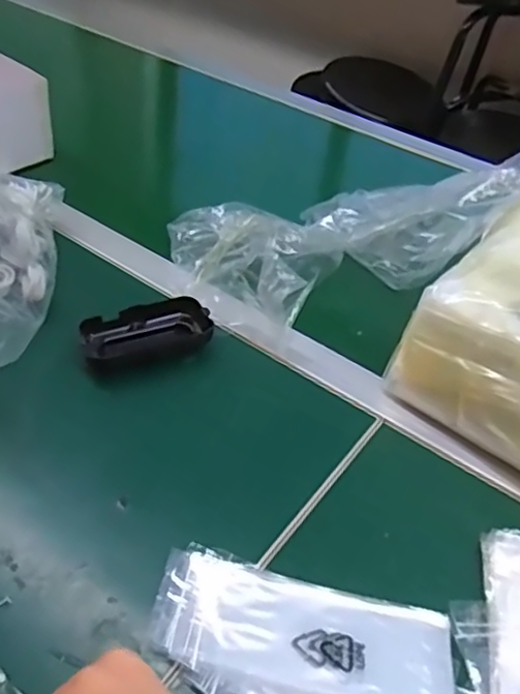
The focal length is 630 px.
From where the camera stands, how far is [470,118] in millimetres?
1594

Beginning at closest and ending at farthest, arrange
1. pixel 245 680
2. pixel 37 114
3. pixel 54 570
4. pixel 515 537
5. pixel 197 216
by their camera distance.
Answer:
pixel 245 680 → pixel 54 570 → pixel 515 537 → pixel 197 216 → pixel 37 114

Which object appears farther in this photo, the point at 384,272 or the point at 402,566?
the point at 384,272

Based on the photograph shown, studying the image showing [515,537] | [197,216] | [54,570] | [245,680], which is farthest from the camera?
[197,216]

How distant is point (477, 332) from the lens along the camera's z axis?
1.535 ft

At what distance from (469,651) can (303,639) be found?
0.10m

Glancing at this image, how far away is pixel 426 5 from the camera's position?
2273 millimetres

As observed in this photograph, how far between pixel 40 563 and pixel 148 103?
228.0cm

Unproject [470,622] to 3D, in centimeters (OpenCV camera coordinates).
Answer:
(12.4, 16.5, 39.3)

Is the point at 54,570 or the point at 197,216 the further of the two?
the point at 197,216

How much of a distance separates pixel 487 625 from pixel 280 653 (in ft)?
0.41

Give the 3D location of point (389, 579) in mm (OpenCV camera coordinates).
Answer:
(82, 152, 420)

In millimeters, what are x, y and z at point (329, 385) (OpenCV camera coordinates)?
(56, 33, 546)

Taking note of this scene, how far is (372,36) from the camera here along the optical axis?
2.35 meters

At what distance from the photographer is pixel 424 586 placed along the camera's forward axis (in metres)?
0.42

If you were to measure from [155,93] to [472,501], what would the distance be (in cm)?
225.4

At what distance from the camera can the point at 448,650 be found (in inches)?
15.14

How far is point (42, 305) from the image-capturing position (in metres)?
0.55

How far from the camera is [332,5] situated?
2.30m

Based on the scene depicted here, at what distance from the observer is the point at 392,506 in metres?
0.46

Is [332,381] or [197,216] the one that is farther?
[197,216]

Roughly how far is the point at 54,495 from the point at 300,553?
175 mm

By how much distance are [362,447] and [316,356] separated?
11.0 centimetres
